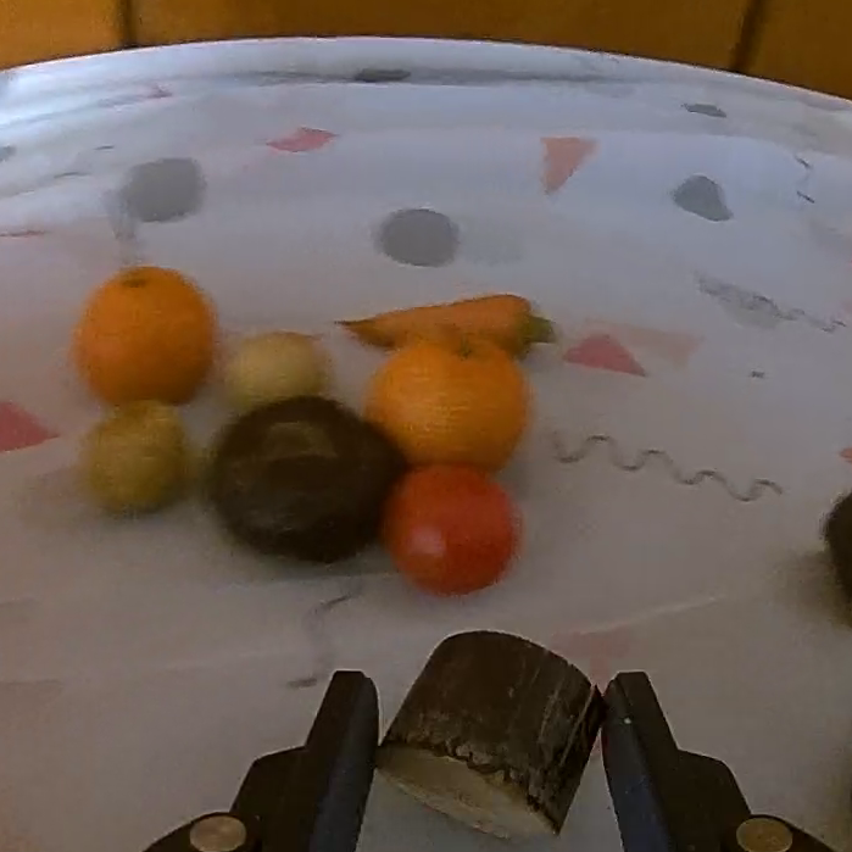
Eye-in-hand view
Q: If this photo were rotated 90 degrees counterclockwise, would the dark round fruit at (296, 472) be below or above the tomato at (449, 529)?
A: Below
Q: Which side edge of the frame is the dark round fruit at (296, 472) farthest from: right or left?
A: Right
